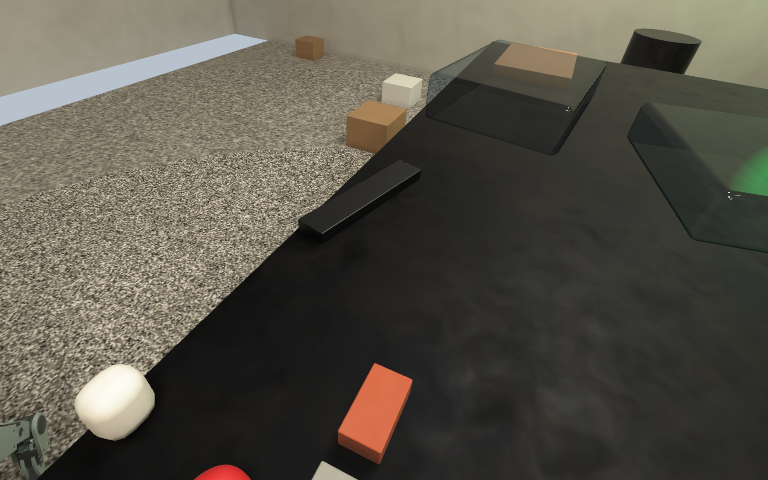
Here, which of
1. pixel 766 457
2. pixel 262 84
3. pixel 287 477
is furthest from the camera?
pixel 262 84

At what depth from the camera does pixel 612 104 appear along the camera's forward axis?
1.313 meters

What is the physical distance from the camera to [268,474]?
39.1 centimetres

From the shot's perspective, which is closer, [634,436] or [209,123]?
[634,436]

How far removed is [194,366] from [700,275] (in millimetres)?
809

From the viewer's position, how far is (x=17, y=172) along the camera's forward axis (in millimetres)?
2193

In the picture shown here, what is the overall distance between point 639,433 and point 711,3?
3875 mm

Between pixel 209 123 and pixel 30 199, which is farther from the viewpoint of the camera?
pixel 209 123

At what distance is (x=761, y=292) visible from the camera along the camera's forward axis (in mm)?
648

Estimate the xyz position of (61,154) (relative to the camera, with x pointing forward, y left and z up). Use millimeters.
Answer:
(2371, 1973, 523)

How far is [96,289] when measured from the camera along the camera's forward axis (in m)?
1.593

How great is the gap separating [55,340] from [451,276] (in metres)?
1.542

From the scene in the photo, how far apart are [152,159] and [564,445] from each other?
266.0 cm

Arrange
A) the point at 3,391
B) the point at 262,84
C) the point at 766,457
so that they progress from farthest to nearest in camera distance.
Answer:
the point at 262,84
the point at 3,391
the point at 766,457

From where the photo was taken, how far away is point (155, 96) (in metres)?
3.147

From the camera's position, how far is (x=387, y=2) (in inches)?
152.39

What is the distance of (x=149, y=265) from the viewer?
1.716 meters

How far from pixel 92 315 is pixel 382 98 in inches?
104.06

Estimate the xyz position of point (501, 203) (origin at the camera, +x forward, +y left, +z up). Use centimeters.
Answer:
(80.0, -24.3, 7.5)

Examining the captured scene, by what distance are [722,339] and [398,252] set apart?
19.46 inches

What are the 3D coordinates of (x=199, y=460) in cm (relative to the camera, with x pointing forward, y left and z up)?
(39.6, 18.9, -22.5)

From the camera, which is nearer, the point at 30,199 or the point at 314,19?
the point at 30,199

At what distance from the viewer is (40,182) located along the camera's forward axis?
7.004 ft
